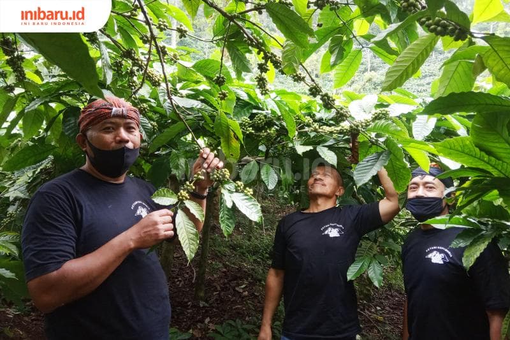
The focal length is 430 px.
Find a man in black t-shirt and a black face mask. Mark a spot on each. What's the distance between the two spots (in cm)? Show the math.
Man in black t-shirt: pixel (102, 236), depth ≈ 122.9 cm
Black face mask: pixel (113, 160), depth ≈ 133.5 cm
Offset in the image plane ≈ 22.2 cm
Depth offset = 133.5 − 122.9 = 10.6 cm
Straight-line distance = √(offset in the image plane² + depth offset²) = √(22.2² + 10.6²) = 24.6 cm
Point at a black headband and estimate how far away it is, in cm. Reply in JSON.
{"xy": [434, 174], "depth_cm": 171.8}
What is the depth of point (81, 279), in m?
1.116
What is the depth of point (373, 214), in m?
1.726
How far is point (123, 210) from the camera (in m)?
1.321
